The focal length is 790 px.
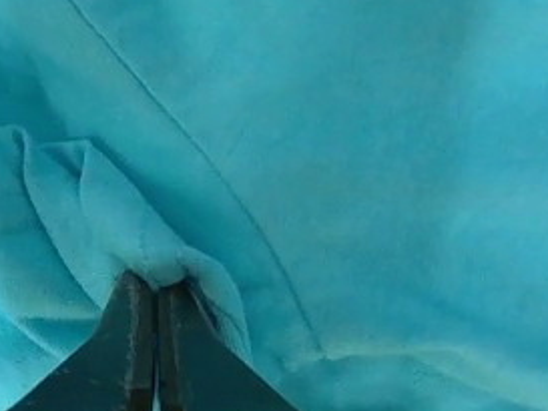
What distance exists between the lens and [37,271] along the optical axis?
0.476 feet

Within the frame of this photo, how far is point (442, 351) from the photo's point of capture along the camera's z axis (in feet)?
0.478

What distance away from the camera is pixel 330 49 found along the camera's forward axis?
135mm

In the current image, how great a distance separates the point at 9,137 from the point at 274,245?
5.2 cm

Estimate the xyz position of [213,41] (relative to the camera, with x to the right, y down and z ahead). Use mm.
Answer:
(-11, -29, 136)

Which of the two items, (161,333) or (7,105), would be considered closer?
(161,333)

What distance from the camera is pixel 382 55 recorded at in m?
0.134

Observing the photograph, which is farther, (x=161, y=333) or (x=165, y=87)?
(x=165, y=87)

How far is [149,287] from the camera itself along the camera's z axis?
136 millimetres

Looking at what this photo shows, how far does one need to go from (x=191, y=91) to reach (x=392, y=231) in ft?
0.140

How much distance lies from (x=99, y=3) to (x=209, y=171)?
0.116 ft

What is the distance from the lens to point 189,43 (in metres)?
0.136

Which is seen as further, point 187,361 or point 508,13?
point 508,13

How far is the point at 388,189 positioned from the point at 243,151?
2.6 centimetres

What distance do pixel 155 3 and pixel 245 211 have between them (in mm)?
40

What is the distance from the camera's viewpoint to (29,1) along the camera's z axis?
135 millimetres

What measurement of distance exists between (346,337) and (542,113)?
5.1 cm

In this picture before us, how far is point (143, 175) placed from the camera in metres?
0.142

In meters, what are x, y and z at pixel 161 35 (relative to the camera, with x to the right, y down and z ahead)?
(-0.020, -0.030, 0.136)

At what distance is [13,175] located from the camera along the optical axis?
142 millimetres

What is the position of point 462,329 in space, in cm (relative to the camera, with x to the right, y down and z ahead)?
(3.3, 2.2, 14.5)
